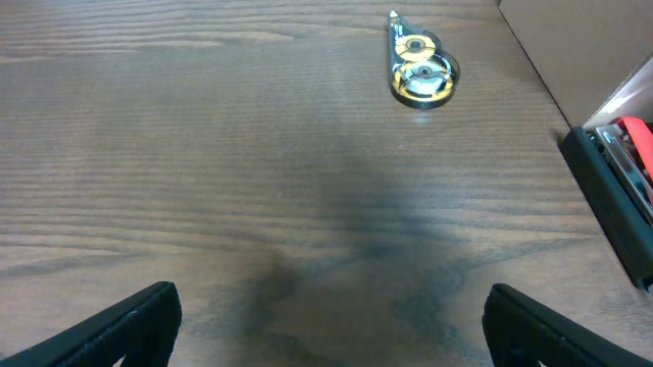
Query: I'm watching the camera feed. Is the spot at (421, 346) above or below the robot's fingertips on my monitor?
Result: The spot at (421, 346) appears below the robot's fingertips in the picture.
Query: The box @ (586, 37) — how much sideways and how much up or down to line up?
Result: I'd say 0.146 m to the right and 0.065 m up.
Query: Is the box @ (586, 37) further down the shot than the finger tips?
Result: No.
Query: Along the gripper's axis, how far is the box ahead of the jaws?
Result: Approximately 0.134 m.
